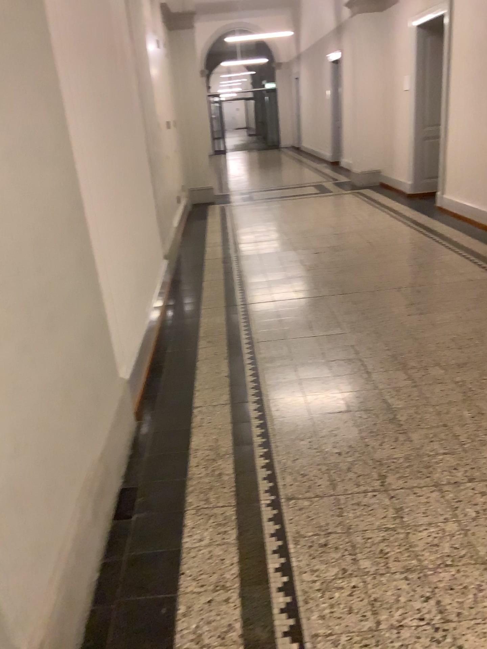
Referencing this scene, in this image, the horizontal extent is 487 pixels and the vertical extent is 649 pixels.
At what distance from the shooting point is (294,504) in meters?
2.11

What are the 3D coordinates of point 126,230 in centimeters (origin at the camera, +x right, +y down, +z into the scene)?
(-71, -54, 333)

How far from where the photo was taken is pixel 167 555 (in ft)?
6.27

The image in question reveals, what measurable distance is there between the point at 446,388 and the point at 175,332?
1.92m

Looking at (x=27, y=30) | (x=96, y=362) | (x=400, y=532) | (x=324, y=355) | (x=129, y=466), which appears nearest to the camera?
(x=27, y=30)

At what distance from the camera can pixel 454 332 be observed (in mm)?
3469

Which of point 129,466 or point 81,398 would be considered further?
point 129,466

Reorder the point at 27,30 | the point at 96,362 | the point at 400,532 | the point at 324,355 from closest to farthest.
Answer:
the point at 27,30
the point at 400,532
the point at 96,362
the point at 324,355

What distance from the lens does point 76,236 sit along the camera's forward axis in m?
2.13

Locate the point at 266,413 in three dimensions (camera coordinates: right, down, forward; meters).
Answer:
(0.12, 0.49, 2.76)

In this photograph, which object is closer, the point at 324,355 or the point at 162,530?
the point at 162,530

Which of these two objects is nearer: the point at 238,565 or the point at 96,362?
the point at 238,565

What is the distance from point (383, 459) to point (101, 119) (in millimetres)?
2158

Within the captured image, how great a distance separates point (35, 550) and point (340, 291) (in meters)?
3.35

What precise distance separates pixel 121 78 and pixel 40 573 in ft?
10.1

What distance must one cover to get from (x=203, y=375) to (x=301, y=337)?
779 mm

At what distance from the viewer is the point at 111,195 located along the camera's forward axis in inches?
118

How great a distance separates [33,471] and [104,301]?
3.64ft

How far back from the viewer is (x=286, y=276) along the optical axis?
488cm

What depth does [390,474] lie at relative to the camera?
2.23m

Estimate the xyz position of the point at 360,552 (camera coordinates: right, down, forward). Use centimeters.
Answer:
(40, 81, 185)

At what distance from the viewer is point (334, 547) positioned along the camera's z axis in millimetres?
1882

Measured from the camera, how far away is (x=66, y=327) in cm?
186
